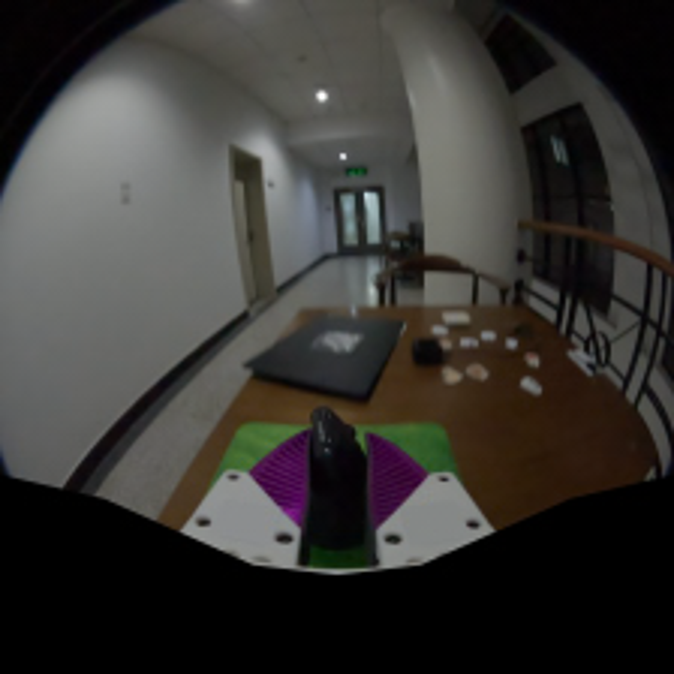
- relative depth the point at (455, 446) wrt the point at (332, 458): 14.4 cm.
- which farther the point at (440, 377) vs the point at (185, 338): The point at (185, 338).
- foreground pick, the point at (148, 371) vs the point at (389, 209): The point at (148, 371).
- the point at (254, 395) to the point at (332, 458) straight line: 30.1 cm.
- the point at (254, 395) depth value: 38.9 cm.
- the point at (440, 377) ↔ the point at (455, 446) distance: 14.8 cm.
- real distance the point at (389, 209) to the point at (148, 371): 632.2 cm.
